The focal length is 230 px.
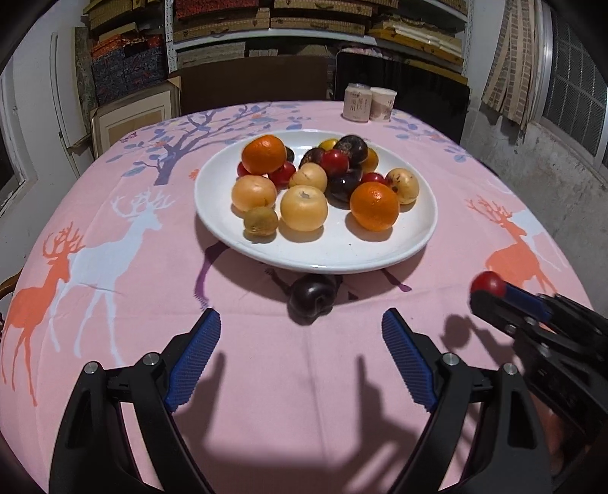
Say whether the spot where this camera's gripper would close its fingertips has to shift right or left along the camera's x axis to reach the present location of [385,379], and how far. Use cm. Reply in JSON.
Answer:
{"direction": "right", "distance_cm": 5.7}

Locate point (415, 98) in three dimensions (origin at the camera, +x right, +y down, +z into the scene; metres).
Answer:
(0.702, -0.932, 1.081)

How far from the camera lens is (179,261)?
7.57 inches

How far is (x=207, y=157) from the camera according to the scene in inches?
12.85

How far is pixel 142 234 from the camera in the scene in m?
0.211

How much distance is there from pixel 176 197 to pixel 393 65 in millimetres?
1369

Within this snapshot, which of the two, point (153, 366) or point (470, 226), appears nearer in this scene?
point (153, 366)

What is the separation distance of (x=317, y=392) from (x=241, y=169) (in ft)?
0.753

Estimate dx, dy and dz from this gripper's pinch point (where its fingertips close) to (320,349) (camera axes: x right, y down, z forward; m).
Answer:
(0.014, 0.032, 0.017)

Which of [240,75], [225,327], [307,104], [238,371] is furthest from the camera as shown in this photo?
[240,75]

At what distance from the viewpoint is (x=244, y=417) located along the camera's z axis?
0.113 meters

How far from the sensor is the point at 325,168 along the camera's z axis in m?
0.228

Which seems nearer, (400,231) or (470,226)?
(400,231)

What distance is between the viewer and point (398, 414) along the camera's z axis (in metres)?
0.114

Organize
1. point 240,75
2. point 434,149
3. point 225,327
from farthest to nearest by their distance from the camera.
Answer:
1. point 240,75
2. point 434,149
3. point 225,327

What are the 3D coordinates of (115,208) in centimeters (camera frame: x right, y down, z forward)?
(-24.7, -5.6, 23.8)

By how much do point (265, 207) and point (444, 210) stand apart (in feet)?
0.746

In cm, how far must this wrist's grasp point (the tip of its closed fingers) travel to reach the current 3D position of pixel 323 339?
3.8

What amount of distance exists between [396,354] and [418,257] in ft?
0.460

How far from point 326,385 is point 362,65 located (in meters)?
1.390

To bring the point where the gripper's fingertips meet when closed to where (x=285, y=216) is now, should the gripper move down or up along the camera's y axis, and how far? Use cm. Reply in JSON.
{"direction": "up", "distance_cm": 6.3}

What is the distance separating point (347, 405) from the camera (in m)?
0.121

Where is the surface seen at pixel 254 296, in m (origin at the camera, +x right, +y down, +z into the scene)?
(-0.035, 0.036, 0.174)

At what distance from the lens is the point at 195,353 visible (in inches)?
3.26

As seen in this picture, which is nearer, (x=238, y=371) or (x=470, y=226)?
(x=238, y=371)

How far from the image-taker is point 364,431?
10.8 centimetres

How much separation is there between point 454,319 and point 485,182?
32.5 cm
